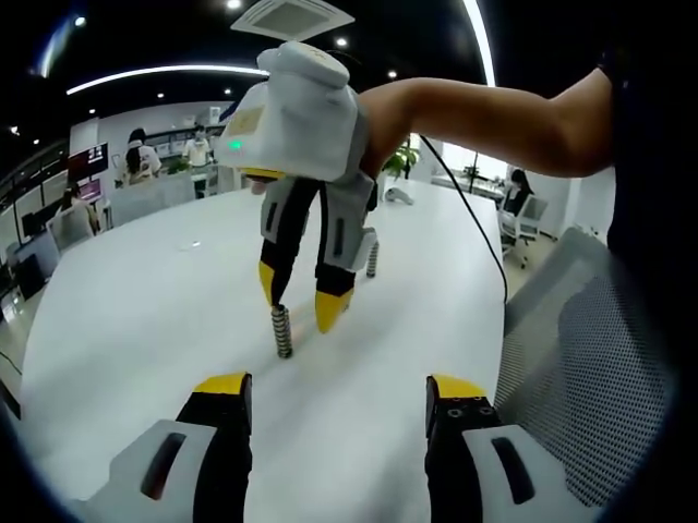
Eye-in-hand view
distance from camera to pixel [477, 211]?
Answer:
92 centimetres
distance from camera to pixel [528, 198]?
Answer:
205 centimetres
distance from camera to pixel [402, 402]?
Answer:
17 centimetres
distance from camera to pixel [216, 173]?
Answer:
238 centimetres
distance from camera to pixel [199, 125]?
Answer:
350 centimetres
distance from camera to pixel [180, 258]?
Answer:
37 centimetres
